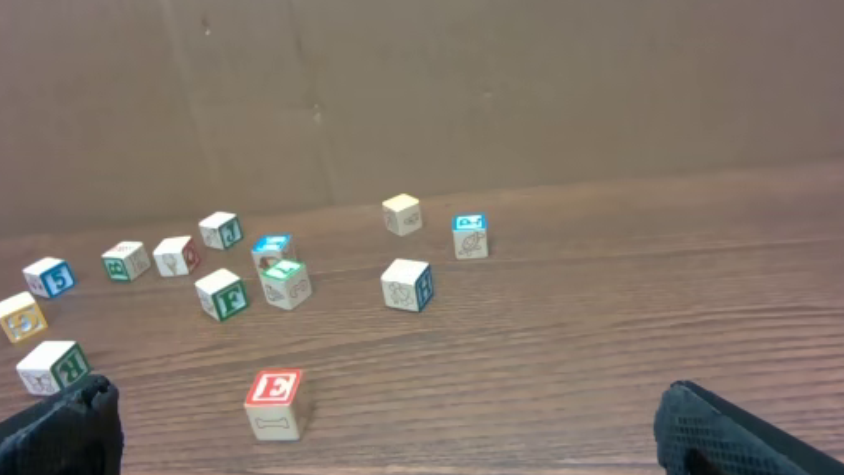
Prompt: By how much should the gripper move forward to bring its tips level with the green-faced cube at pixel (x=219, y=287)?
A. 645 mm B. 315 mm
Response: B

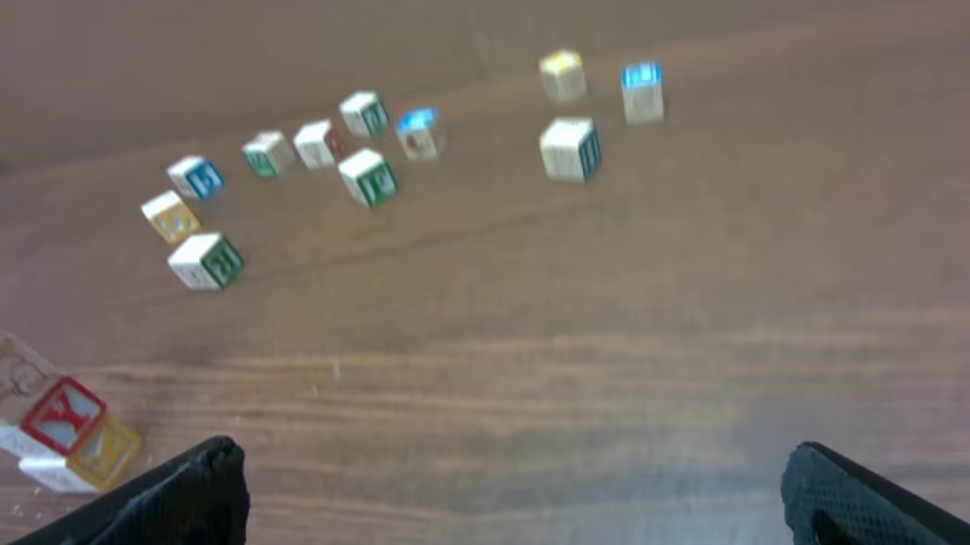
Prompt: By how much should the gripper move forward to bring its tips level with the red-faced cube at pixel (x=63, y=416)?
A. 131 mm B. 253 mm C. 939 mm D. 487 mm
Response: A

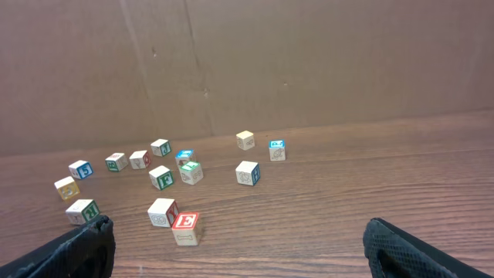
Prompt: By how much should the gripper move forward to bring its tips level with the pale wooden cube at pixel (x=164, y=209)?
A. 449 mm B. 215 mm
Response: B

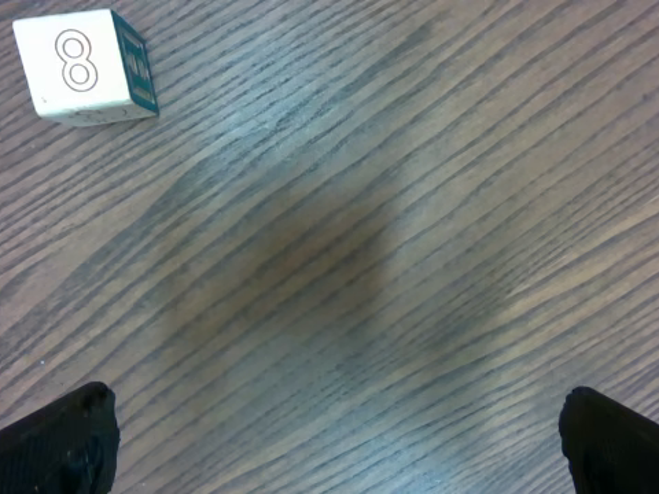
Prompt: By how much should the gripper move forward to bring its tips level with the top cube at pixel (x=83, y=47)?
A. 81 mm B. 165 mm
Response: A

